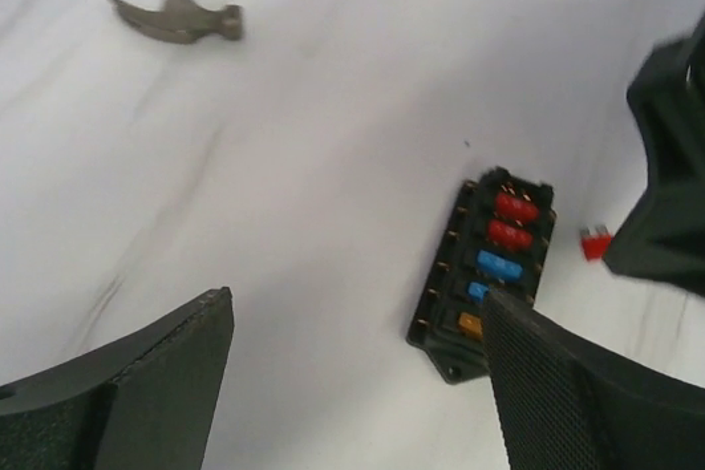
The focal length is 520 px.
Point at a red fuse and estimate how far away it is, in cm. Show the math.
Position in the image: (510, 206)
Edge pixels: (495, 200), (537, 216)
Span in pixels = √((537 − 495)² + (216 − 200)²) = 45 px
True span ≈ 2.0 cm
Distance = focal length × true span / span in pixels = 520 × 2.0 / 45 = 23.1 cm
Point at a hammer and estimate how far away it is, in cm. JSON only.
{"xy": [183, 20], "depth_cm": 30.3}
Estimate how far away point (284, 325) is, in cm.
24.6
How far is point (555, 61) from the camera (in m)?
0.325
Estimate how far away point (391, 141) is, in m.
0.292
